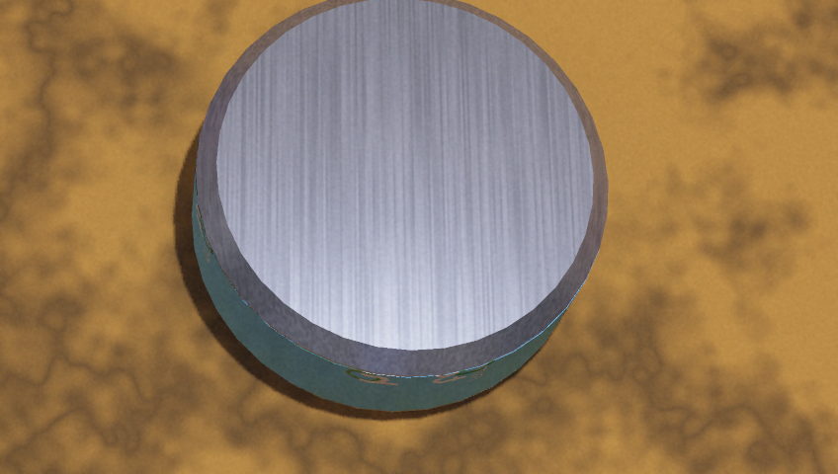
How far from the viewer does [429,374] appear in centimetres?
39.2

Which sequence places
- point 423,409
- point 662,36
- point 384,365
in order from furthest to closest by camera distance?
point 662,36, point 423,409, point 384,365

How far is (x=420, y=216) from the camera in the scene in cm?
39.9

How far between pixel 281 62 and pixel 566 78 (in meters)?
0.060

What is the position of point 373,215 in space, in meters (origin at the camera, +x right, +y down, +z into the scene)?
(-0.009, -0.004, 0.398)

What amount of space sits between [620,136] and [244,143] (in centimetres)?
9.5

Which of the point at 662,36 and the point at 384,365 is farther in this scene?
the point at 662,36

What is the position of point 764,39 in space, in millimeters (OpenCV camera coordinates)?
(81, -46, 464)

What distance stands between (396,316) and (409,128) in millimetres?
40

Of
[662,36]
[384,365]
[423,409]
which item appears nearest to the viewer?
[384,365]

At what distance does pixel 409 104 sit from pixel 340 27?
0.072 ft

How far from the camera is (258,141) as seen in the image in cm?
40.0

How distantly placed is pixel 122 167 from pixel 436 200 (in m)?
0.075

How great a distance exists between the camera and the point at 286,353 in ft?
1.311

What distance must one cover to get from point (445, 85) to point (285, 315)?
2.36 inches

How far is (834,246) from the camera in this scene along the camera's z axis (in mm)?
448

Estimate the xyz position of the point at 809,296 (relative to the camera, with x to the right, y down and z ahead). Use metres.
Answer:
(0.087, 0.013, 0.443)

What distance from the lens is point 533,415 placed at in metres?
0.424

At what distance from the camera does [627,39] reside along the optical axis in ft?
1.506

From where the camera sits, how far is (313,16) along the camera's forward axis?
411mm

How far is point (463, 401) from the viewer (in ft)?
1.389

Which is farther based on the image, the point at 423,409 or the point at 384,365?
the point at 423,409
